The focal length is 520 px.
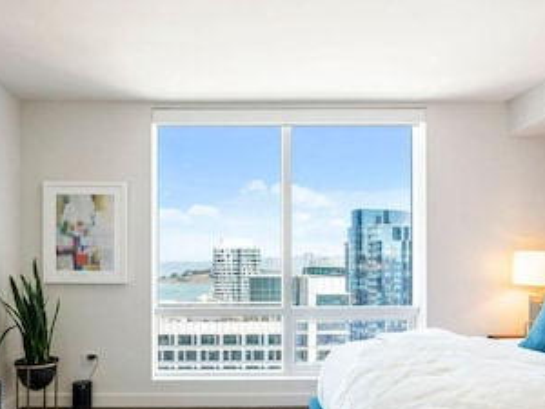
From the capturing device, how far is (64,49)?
3.37 m

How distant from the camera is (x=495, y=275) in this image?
4.53 m

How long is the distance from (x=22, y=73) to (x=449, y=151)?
345 centimetres

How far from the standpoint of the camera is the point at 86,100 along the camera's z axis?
4454 mm

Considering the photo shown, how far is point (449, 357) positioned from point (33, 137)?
12.3 ft

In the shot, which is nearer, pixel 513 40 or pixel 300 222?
pixel 513 40

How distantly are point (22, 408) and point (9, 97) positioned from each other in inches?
101

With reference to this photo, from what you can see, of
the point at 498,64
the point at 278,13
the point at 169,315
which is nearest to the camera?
the point at 278,13

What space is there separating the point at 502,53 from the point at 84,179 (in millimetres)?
3267

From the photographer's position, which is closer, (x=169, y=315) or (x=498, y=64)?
(x=498, y=64)

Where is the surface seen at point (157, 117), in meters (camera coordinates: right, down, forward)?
(-0.99, -0.72, 4.50)

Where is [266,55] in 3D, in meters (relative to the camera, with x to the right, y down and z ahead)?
(-0.05, -0.94, 3.52)

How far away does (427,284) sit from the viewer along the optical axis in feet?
14.7

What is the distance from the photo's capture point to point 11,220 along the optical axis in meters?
4.18

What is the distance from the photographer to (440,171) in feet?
15.1

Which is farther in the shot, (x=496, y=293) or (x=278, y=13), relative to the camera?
(x=496, y=293)

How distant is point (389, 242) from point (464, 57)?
1700mm

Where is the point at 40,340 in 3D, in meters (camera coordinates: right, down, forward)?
(-1.79, 1.05, 3.82)

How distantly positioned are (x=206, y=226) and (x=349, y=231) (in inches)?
50.3

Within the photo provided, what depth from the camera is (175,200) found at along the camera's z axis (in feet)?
15.3

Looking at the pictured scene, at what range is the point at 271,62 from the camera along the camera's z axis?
3.65 meters

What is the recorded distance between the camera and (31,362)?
12.4 feet

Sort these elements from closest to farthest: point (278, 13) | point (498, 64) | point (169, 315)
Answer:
point (278, 13) → point (498, 64) → point (169, 315)
